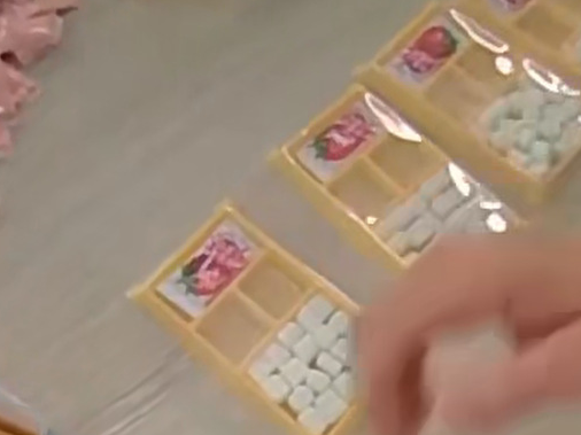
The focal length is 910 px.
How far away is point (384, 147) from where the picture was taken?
53.8cm

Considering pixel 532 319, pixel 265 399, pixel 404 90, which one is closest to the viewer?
pixel 532 319

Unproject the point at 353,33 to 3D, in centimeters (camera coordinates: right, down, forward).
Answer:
(4.1, -12.1, 60.0)

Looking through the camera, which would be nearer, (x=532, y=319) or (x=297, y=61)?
(x=532, y=319)

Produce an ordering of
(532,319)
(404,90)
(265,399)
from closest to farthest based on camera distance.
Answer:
(532,319) < (265,399) < (404,90)

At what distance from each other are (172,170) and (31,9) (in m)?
0.147

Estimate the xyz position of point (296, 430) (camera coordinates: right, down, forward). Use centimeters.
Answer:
(0.3, 10.8, 47.4)

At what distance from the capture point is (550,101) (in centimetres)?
55.4

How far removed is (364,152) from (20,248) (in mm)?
208

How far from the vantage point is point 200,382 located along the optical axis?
1.590 ft

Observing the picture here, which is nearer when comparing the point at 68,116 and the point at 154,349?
the point at 154,349

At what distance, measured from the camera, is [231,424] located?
0.478m

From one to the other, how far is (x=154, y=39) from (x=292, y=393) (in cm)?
25.1

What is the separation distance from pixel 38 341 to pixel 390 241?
201 millimetres

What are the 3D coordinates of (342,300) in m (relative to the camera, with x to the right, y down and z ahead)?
(0.028, 0.044, 0.500)

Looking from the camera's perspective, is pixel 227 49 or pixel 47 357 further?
pixel 227 49

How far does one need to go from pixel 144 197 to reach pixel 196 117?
67 millimetres

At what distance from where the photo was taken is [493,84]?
56.0 cm

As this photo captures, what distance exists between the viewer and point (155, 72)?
1.906 ft

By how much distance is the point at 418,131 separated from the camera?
546mm

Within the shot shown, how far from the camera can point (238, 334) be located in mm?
492

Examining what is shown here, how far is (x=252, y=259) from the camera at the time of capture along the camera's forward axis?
50.8cm

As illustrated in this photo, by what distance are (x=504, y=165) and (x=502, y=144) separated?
0.015 m
